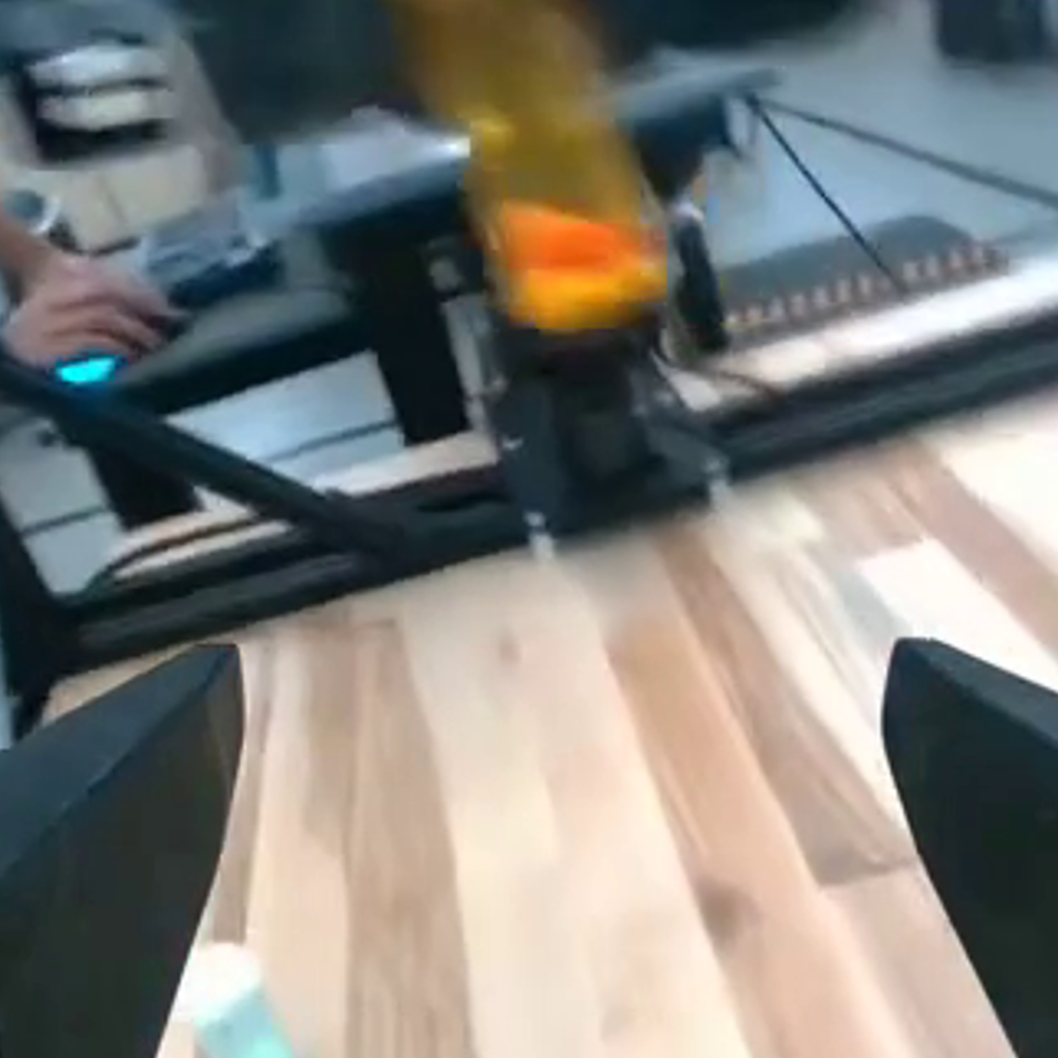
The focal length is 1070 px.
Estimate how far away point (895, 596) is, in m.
0.506
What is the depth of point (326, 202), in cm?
96.1
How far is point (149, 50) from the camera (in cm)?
22.4
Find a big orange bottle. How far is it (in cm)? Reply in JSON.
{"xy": [497, 27], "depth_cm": 15.4}
